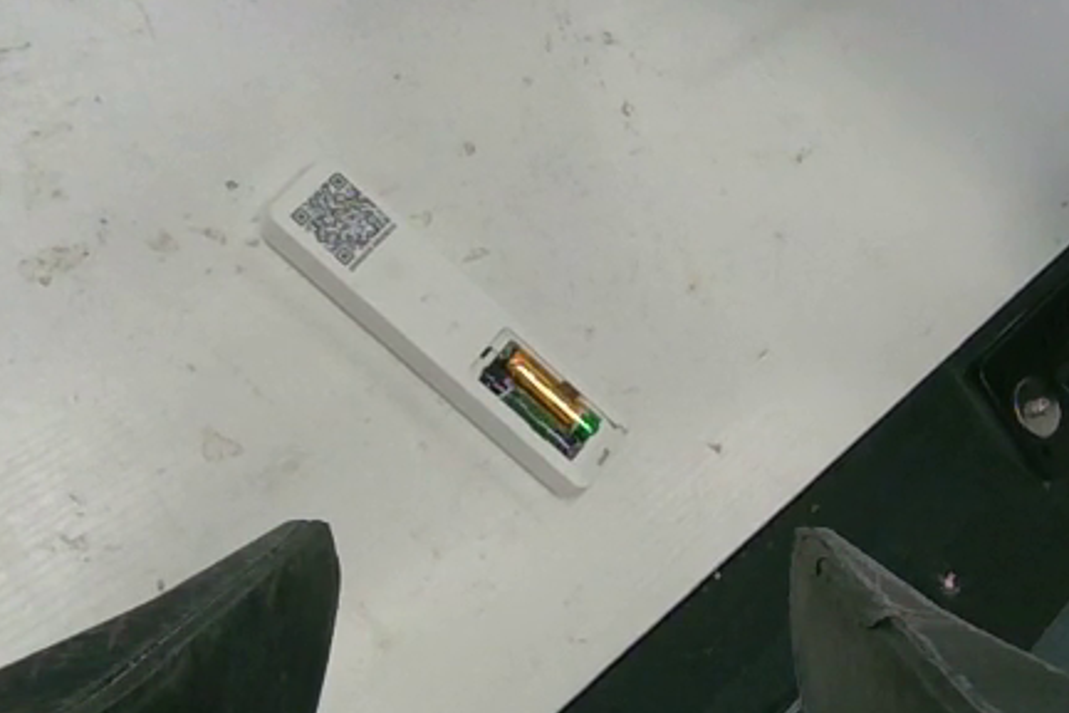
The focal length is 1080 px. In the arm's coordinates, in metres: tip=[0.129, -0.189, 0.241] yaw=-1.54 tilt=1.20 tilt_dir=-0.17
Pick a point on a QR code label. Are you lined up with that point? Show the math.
QR code label: pixel (345, 221)
Going straight down, the gripper lands at: (271, 642)
Offset right in the picture ≈ 0.008 m
Offset up in the picture ≈ 0.143 m
Picture right, in the arm's axes = (cos(yaw), sin(yaw)) = (cos(-1.54), sin(-1.54)) = (0.031, -1.000)
Picture up, in the arm's axes = (-sin(yaw), cos(yaw)) = (1.000, 0.031)
Move = offset right · picture right + offset up · picture up = 0.008 · (0.031, -1.000) + 0.143 · (1.000, 0.031) = (0.143, -0.004) m
New position = tip + move = (0.129, -0.189) + (0.143, -0.004) = (0.272, -0.193) m
Length of the move = √(0.143² + (-0.004)²) = 0.143 m
Lined up (within 0.02 m)? 0.143 ≥ 0.02, so no
